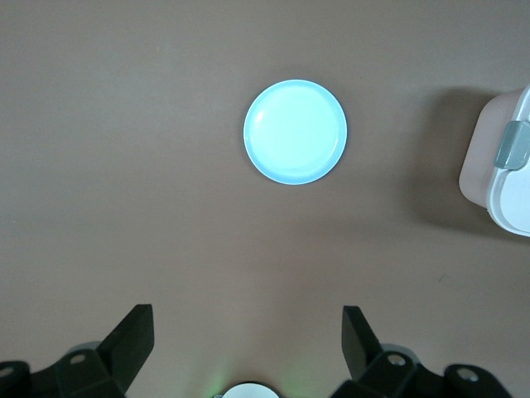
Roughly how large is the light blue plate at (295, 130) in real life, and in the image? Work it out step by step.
Actual span ≈ 18.6 cm
Edges: (295, 80), (295, 184)
Span in the image = 184 - 80 = 104 px
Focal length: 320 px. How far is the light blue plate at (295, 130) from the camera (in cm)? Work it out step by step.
Distance from the camera = focal length * actual span / span in the image = 320 * 18.6 / 104 = 57.2 cm
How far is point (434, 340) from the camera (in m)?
0.668
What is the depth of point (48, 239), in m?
0.662
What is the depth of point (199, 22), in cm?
56.6
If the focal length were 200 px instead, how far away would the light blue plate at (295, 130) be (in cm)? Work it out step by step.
Distance from the camera = focal length * actual span / span in the image = 200 * 18.6 / 104 = 35.8 cm
